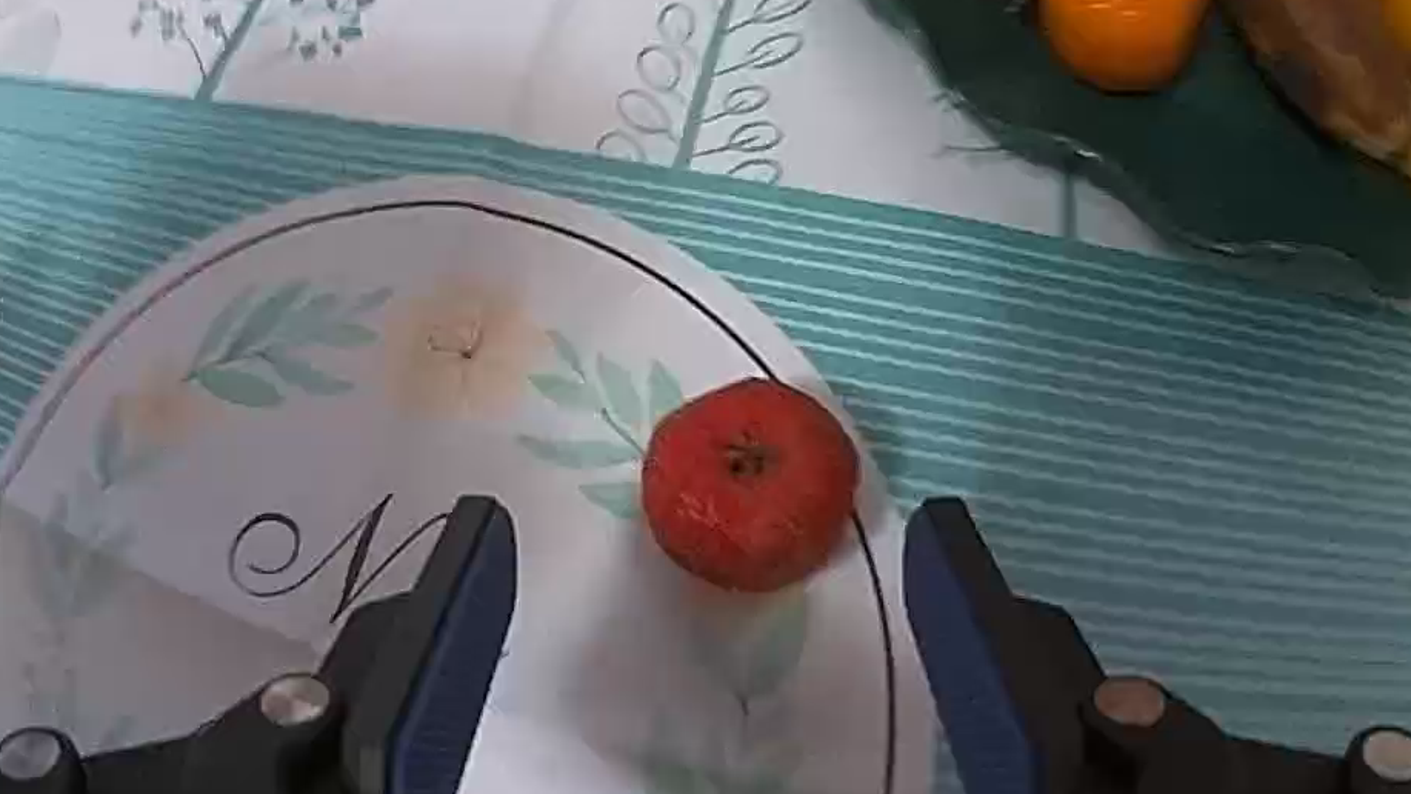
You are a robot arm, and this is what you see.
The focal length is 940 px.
**Which way across the photo must the red fruit @ column 750, row 482 be dragged so that it reaches the green plate @ column 1242, row 170? Answer right or left.**
Right

**Can you tell me if the red fruit @ column 750, row 482 is narrow enough for a gripper that opens to 2 centimetres? Answer yes or no.**
No

**Toward the green plate @ column 1242, row 170, does the red fruit @ column 750, row 482 need to move up or down in the image?**
Up

